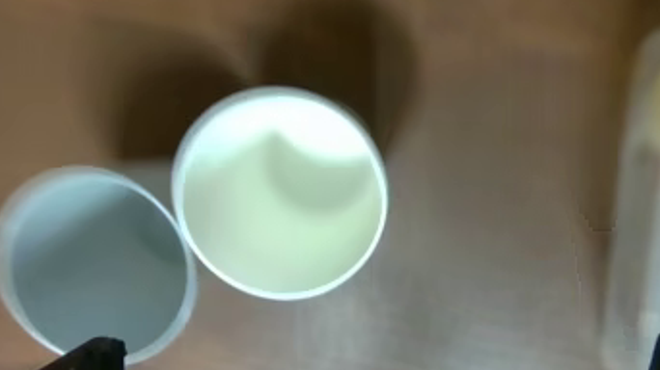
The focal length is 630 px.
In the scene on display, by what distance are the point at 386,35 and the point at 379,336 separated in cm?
14.6

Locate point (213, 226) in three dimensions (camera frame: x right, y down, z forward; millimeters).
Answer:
(-42, 15, 232)

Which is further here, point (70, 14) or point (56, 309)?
point (70, 14)

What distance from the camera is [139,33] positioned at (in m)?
0.298

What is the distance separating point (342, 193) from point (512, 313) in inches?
4.02

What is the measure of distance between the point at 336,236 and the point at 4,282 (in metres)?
0.126

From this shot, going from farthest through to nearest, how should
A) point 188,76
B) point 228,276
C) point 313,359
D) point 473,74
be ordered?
1. point 313,359
2. point 188,76
3. point 473,74
4. point 228,276

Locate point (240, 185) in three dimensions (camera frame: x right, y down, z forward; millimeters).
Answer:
(-35, 0, 249)

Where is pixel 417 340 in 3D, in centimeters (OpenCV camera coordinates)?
(4.4, 7.6, 31.1)

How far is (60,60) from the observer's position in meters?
0.308

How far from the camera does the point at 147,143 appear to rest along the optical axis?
0.310 m

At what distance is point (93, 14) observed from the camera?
0.300 metres

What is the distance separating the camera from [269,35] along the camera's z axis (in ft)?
0.948

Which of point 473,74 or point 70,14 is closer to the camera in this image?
point 473,74

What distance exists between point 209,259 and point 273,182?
6.0 centimetres

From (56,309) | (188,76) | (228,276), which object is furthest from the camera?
(188,76)

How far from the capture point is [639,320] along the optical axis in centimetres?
28.6

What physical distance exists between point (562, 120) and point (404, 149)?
7.3 centimetres

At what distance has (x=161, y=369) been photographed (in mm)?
336

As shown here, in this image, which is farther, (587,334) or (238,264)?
(587,334)

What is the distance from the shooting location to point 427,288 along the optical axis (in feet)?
0.998

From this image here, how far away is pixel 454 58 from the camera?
10.94 inches

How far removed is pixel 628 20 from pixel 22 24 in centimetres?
28.2
